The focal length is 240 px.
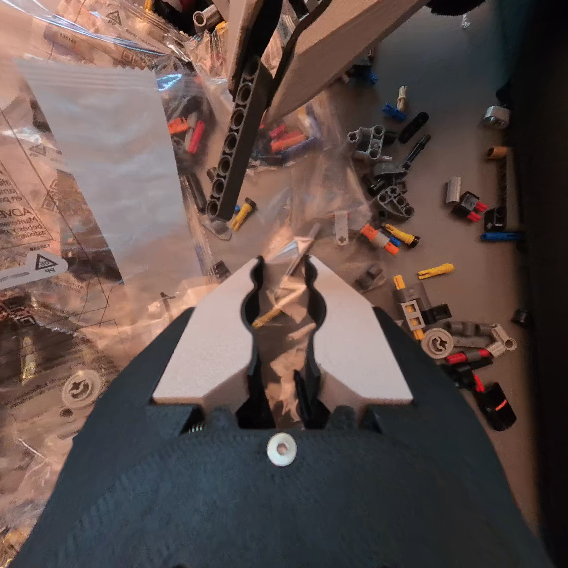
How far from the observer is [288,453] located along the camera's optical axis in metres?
0.051

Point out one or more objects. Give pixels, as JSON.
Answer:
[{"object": "crumpled clear bag", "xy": [285, 307]}]

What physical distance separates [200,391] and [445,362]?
0.151m

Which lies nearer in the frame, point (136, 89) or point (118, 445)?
point (118, 445)

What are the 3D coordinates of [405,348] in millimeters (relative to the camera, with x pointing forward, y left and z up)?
(76, -39, -21)

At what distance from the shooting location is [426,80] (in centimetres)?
16.2

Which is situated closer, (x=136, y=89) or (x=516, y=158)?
(x=136, y=89)

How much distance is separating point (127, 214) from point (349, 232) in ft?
0.418

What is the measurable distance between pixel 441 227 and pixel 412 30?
0.458 feet

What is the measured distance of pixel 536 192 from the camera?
14.0cm

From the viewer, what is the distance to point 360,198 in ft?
0.515

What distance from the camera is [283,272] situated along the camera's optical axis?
0.154m

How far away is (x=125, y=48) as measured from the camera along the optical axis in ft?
0.456

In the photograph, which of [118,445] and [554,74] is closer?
[118,445]

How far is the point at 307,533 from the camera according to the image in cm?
3.9

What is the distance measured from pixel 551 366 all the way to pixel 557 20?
7.97 inches

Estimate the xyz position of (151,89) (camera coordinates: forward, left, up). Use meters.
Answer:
(0.118, 0.066, 0.097)

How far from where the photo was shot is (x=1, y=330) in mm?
127
